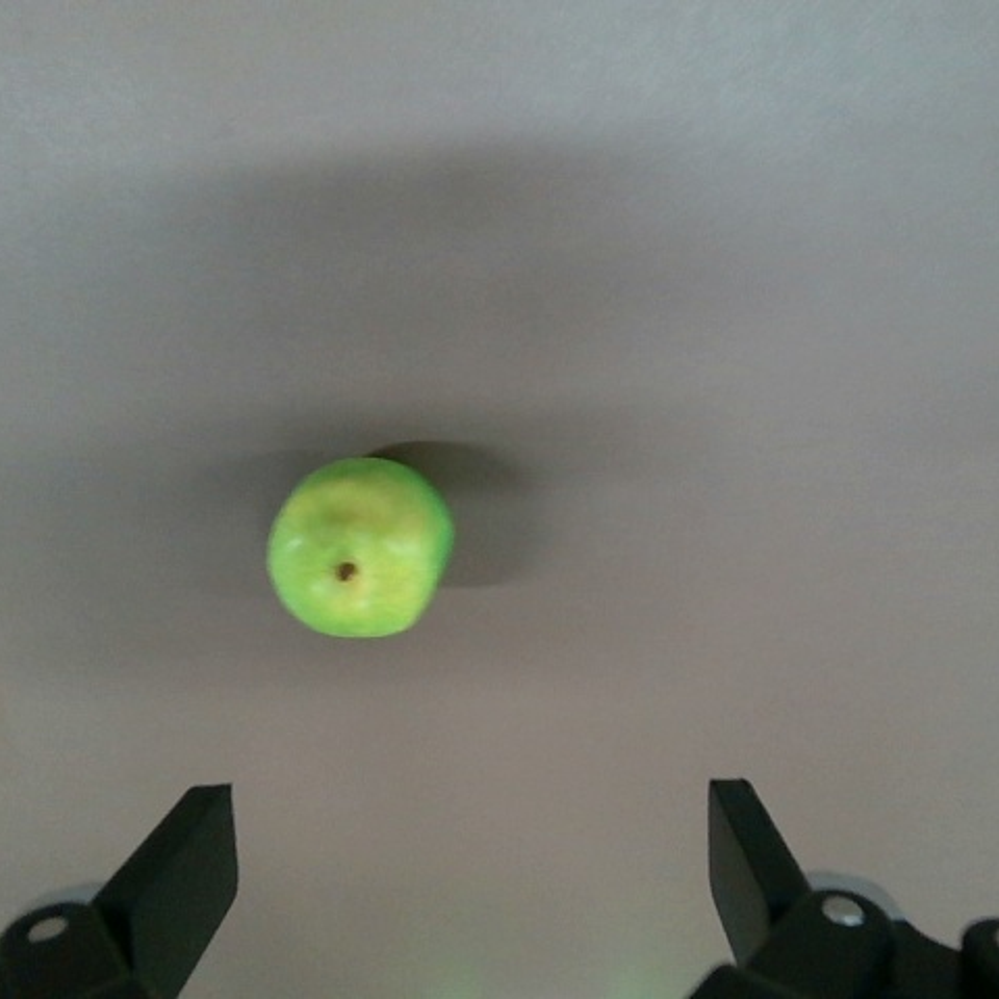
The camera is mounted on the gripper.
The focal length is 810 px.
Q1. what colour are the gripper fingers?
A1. the gripper fingers are black.

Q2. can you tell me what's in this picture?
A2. a green apple sits on a plain grey surface, with two dark gripper fingers showing at the bottom corners.

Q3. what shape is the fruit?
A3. roundish, slightly uneven

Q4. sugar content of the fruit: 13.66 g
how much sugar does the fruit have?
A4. the fruit has 13.66 g of sugar.

Q5. left/right distance from the fingertips to the apple @ [359, 546]
(Unit: centimetres) Roughly is fine.
A5. left 6 centimetres

